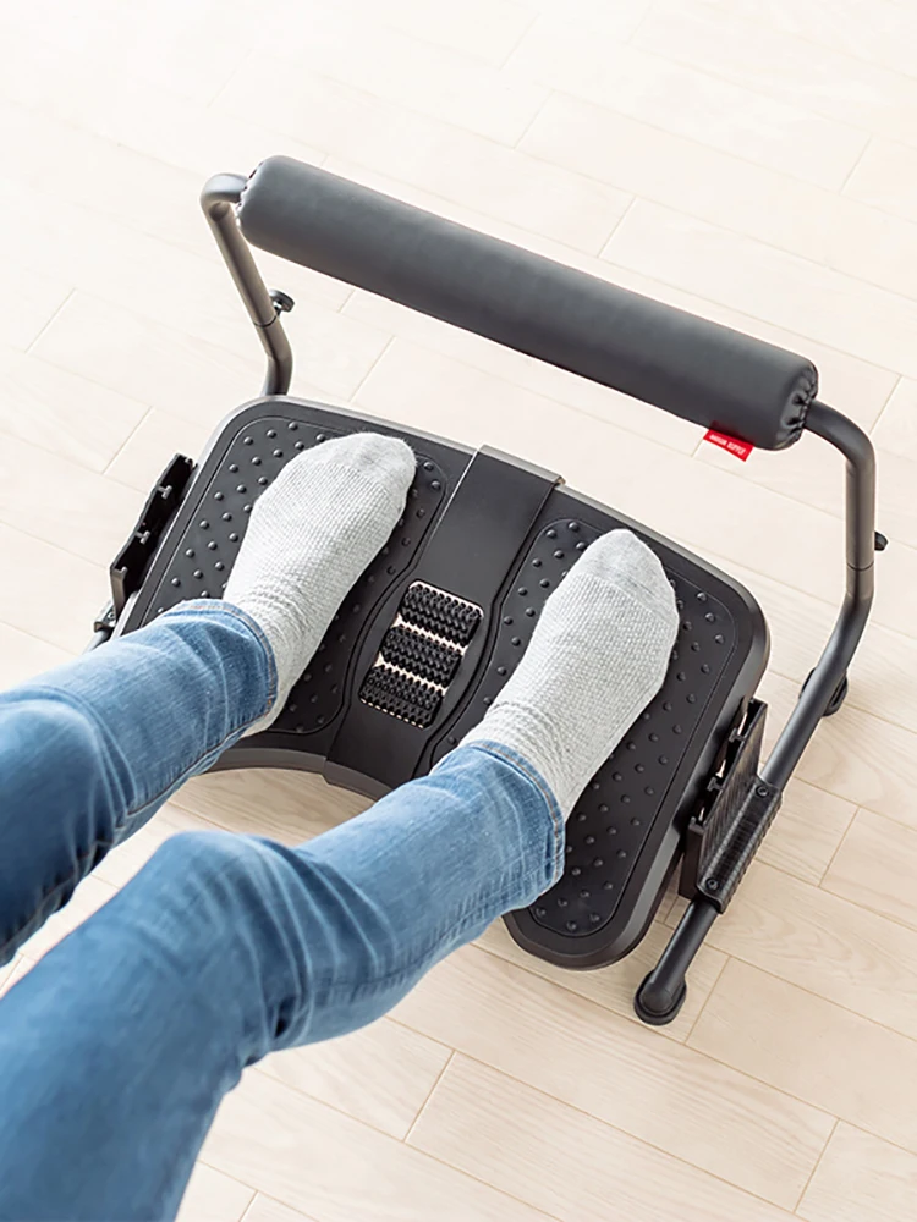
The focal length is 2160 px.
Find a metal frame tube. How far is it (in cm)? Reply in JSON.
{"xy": [811, 700], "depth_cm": 156.1}
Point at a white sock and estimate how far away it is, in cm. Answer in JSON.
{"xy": [317, 543], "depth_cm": 151.8}
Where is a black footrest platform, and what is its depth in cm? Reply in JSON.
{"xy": [470, 651], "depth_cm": 152.1}
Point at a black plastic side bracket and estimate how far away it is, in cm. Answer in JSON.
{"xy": [731, 818], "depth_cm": 153.0}
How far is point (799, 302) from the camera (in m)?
1.801
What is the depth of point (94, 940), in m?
1.148
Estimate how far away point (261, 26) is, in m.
1.944
